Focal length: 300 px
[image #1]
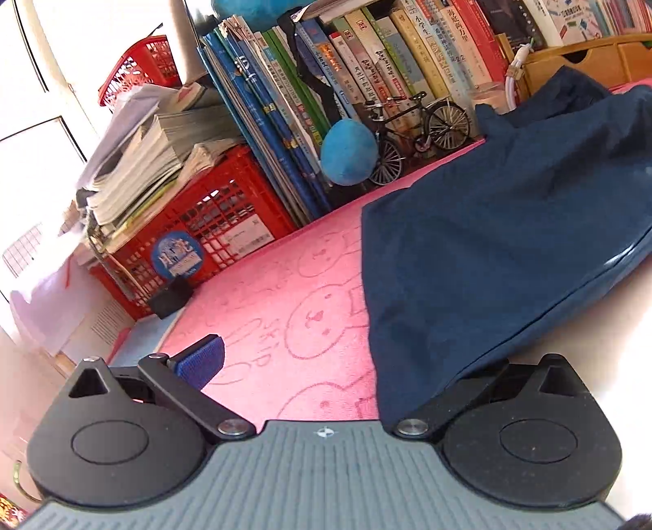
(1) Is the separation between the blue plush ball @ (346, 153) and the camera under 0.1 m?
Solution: No.
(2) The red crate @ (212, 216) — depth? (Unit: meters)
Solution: Approx. 0.382 m.
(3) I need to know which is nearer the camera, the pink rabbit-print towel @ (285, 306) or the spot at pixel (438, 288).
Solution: The spot at pixel (438, 288).
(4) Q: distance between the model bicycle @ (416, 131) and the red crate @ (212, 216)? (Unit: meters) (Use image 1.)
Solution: Approx. 0.289 m.
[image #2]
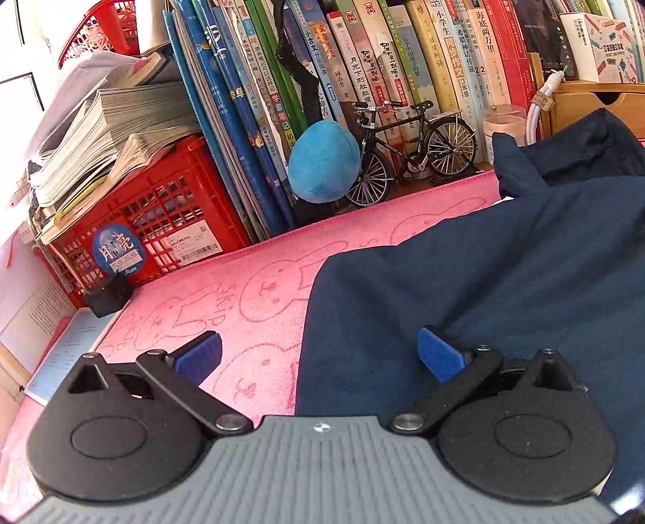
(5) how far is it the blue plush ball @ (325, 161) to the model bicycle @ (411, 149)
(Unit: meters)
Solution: Approx. 0.108 m.
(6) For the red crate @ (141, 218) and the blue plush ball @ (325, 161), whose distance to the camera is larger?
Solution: The red crate.
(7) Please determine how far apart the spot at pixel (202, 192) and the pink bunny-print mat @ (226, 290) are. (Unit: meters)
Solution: Approx. 0.101 m.
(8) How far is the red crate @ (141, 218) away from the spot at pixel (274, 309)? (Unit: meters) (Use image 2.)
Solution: Approx. 0.213 m.
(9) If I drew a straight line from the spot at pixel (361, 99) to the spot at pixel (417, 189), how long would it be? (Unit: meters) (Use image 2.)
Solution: Approx. 0.111 m.
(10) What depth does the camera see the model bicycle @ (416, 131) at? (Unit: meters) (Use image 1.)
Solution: Approx. 0.356 m.
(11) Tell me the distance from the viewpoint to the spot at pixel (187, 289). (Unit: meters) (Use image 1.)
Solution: Approx. 0.423 m.
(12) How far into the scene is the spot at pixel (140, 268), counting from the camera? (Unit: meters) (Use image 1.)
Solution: Approx. 0.431 m.
